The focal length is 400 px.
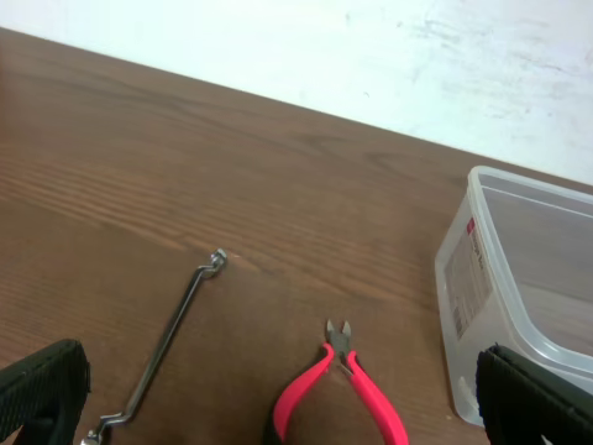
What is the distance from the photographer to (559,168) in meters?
0.582

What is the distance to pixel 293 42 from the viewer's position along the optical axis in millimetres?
529

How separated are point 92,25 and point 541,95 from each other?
62.0cm

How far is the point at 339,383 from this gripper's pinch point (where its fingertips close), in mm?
189

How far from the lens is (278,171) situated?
450 millimetres

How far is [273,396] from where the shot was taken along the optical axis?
0.252 m

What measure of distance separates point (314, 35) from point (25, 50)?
409mm

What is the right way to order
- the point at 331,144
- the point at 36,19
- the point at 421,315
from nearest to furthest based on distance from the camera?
the point at 421,315, the point at 331,144, the point at 36,19

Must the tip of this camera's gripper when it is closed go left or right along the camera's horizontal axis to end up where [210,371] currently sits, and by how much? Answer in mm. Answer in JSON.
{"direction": "left", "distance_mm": 51}

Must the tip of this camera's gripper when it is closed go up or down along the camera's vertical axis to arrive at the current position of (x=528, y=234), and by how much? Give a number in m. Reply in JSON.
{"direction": "up", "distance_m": 0.023}

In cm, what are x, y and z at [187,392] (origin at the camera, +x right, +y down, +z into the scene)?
(-6.7, 10.4, 24.1)

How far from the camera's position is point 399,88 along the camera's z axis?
1.790 feet

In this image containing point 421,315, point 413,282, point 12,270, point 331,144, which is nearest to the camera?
point 12,270

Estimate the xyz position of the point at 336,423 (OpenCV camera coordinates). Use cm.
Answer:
(2.5, 12.3, 24.6)

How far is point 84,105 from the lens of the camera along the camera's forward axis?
47.1 cm

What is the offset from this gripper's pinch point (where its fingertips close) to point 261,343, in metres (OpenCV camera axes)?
(-0.021, 0.050, 0.184)

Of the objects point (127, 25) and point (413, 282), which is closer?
point (413, 282)

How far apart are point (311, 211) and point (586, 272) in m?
0.264

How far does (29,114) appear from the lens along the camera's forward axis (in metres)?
0.432

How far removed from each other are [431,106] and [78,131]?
445 mm

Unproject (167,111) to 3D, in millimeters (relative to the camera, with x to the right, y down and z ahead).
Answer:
(-163, -140, 502)

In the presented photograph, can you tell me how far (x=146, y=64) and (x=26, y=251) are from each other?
383mm

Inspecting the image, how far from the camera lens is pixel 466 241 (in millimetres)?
311

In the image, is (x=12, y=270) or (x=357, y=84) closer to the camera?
(x=12, y=270)

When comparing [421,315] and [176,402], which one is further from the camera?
[421,315]

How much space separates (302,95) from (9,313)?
1.452ft

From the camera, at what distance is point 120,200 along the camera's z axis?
0.357m
